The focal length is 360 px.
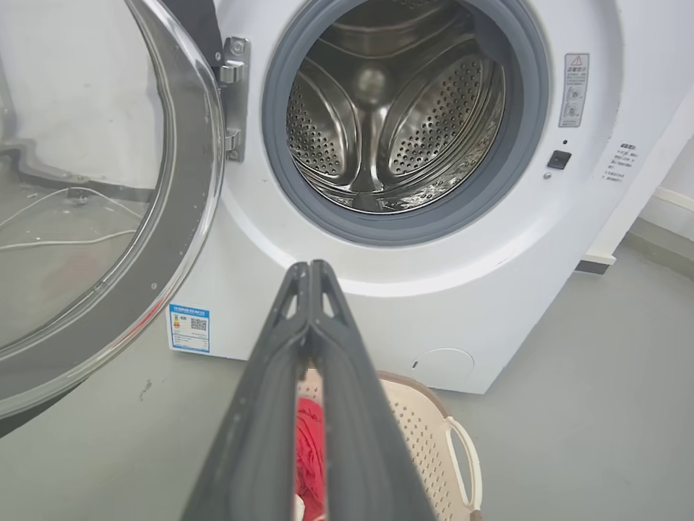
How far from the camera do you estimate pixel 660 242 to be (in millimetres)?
1498

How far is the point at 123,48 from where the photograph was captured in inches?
8.97

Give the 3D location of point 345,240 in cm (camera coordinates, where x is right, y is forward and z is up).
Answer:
(-0.2, 52.6, 3.0)

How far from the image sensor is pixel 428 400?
1.768 ft

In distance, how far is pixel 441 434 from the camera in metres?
0.512

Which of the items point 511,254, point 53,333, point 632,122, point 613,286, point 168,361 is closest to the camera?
point 53,333

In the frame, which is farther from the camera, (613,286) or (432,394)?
(613,286)

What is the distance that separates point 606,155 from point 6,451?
0.914 m

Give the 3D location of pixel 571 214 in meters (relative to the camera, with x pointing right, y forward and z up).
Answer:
(0.297, 0.486, 0.061)

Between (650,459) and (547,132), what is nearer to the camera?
(547,132)

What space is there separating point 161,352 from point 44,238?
476 mm

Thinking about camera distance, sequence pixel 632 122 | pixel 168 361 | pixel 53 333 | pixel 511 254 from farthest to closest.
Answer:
1. pixel 168 361
2. pixel 511 254
3. pixel 632 122
4. pixel 53 333

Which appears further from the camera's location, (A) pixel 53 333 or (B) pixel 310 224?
(B) pixel 310 224

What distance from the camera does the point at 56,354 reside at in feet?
0.877

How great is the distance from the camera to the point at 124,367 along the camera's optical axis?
2.041ft

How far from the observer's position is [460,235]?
0.526m

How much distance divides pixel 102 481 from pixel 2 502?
4.87 inches

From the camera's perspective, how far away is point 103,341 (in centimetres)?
28.8

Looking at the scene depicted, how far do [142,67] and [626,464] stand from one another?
0.971 meters

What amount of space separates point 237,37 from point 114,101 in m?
0.191

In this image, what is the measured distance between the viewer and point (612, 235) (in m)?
1.154

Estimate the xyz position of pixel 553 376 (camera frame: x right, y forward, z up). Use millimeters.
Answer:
(473, 847, -267)

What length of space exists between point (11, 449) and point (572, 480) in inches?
36.06
